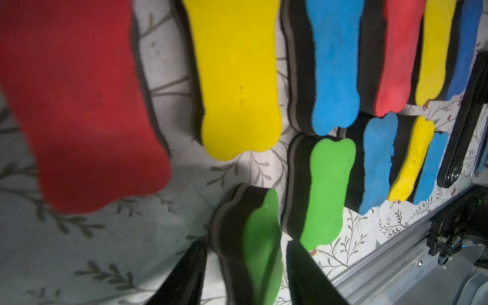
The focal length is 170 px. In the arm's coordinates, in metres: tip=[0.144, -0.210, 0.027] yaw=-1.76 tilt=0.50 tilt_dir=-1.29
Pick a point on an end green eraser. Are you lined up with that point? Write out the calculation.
End green eraser: at (261, 224)
Where the gripper would land: (243, 249)
Gap right in the image ≈ 0.005 m
Gap up in the image ≈ 0.020 m
Image right, in the arm's axes = (cos(yaw), sin(yaw)) = (cos(-1.76), sin(-1.76)) = (-0.188, -0.982)
Image up, in the arm's axes = (-sin(yaw), cos(yaw)) = (0.982, -0.188)
Move = gap right · image right + gap up · image up = 0.005 · (-0.188, -0.982) + 0.020 · (0.982, -0.188) = (0.019, -0.009) m
Goal = tip + move = (0.144, -0.210) + (0.019, -0.009) = (0.163, -0.219) m
Length of the move = √(0.019² + (-0.009)²) = 0.021 m
Lined up (within 0.02 m)? 0.021 ≥ 0.02, so no
